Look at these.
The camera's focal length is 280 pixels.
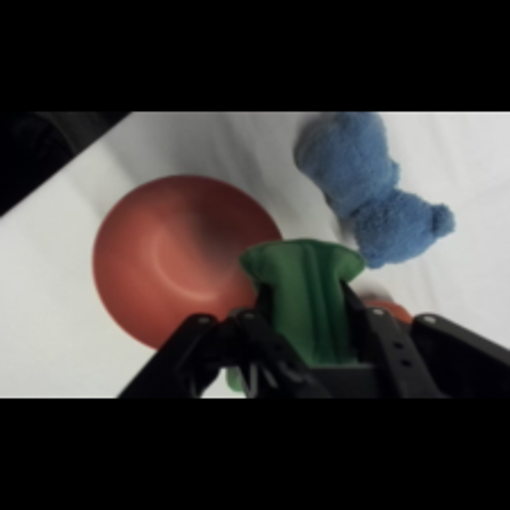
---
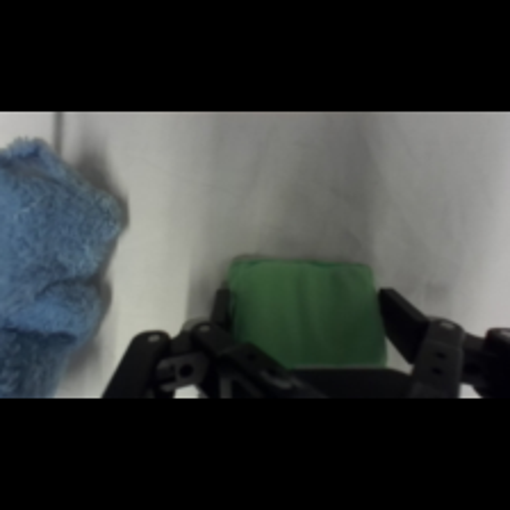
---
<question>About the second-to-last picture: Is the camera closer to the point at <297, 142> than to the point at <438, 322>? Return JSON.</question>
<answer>{"estimate": false}</answer>
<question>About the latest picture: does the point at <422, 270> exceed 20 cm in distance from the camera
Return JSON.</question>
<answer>{"estimate": false}</answer>
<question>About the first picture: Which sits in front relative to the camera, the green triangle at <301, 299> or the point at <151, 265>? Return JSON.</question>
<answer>{"estimate": "green triangle at <301, 299>"}</answer>
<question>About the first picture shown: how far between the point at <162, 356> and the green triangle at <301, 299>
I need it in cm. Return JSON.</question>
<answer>{"estimate_cm": 7.0}</answer>
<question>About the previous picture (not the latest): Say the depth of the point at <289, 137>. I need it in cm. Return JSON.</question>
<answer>{"estimate_cm": 27.2}</answer>
